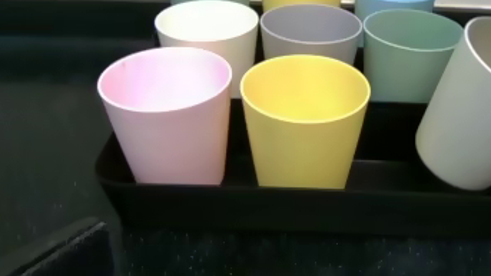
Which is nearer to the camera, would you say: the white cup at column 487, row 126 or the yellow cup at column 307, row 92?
The white cup.

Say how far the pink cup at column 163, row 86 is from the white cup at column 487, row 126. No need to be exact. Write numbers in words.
Eight inches.

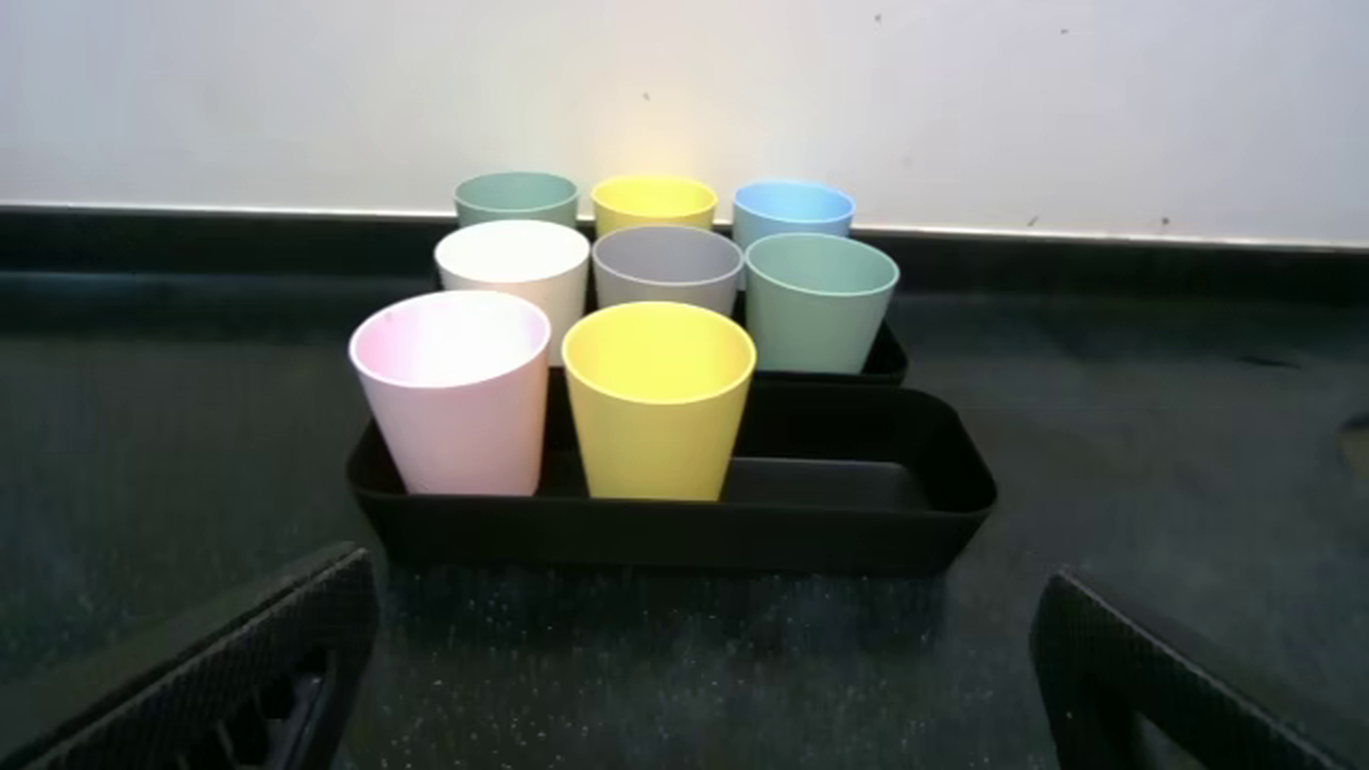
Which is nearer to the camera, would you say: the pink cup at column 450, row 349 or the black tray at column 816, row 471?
The pink cup.

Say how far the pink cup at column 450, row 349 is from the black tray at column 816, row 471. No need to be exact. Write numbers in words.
Seven inches.

